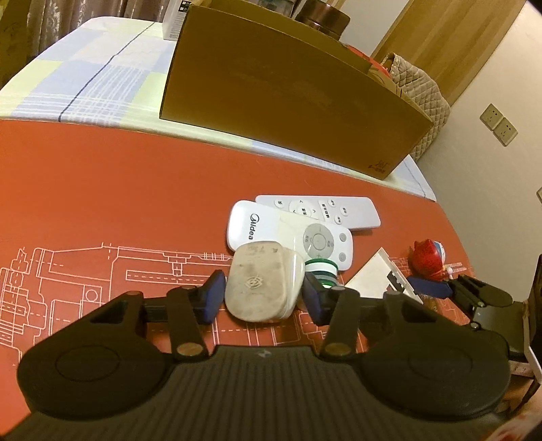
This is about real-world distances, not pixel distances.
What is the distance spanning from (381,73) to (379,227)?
0.299 meters

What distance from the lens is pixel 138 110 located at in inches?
9.33

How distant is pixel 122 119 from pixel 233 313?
21.8cm

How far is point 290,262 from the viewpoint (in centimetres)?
14.3

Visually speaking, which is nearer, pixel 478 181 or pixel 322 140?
pixel 322 140

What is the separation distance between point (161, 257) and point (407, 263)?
279mm

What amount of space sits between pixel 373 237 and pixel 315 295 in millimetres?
192

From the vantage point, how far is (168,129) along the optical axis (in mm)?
239

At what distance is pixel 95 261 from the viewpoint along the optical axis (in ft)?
0.451

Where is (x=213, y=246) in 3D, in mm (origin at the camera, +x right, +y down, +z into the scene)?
(-38, 23, 187)

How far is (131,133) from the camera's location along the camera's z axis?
21.7 cm

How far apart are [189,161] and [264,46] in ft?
0.421

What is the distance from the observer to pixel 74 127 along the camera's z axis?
188 mm

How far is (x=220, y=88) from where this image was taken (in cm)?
22.4

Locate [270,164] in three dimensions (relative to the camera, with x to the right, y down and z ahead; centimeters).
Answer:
(0.7, -5.7, 27.7)

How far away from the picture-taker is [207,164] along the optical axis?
235 millimetres

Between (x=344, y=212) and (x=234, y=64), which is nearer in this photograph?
(x=234, y=64)

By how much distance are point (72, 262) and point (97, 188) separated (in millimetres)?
65

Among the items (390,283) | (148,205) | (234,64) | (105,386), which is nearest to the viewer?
(105,386)

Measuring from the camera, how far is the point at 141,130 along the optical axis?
22.5 centimetres

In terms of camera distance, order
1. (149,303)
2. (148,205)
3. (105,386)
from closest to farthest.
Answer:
(105,386) → (149,303) → (148,205)

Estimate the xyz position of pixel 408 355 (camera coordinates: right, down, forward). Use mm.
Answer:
(38, 37, 51)
